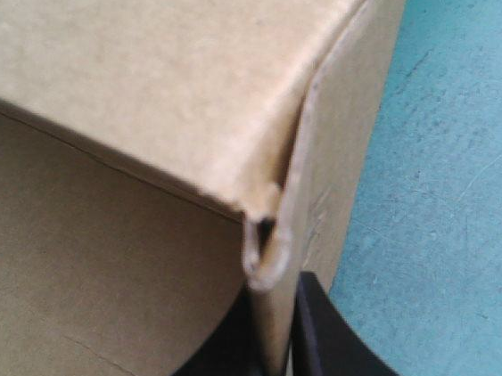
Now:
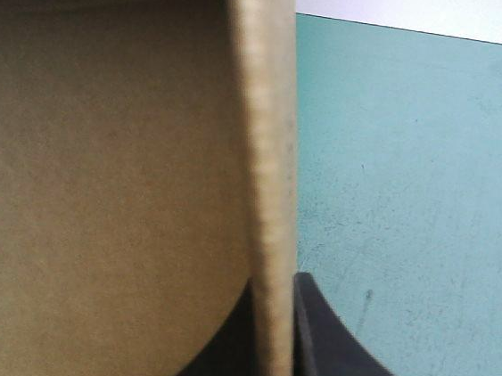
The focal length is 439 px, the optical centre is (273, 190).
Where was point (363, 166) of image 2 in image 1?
out of view
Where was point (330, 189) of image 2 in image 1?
out of view
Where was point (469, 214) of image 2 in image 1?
out of view
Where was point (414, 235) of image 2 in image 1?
out of view
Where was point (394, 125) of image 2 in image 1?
out of view
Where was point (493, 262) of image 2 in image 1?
out of view
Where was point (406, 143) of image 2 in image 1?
out of view
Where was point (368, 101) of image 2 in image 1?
out of view
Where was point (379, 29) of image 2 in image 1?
out of view
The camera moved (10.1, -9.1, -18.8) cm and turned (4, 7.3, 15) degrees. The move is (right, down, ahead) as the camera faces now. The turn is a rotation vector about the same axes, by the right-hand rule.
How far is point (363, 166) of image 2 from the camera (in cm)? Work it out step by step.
Match in image 1: out of view, so can't triangulate
Estimated depth ≈ 50.4 cm
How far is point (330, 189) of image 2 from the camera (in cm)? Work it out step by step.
Match in image 1: out of view, so can't triangulate
Estimated depth ≈ 49.5 cm
